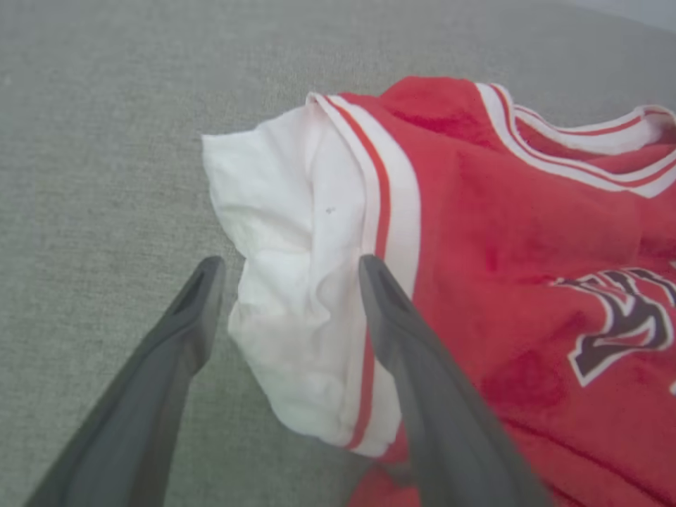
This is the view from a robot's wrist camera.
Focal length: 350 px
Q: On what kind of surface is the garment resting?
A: A plain grey surface
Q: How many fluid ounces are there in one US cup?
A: Eight fluid ounces
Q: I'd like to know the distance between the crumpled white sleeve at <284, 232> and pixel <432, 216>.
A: 5.3 cm
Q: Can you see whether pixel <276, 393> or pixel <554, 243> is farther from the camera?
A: pixel <554, 243>
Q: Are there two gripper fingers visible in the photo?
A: Yes, two gripper fingers are visible.
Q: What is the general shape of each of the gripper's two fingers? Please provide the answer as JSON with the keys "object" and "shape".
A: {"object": "gripper finger", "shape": "long and tapered"}
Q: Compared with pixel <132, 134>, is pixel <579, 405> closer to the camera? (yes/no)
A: yes
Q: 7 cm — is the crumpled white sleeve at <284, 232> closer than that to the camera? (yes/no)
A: no
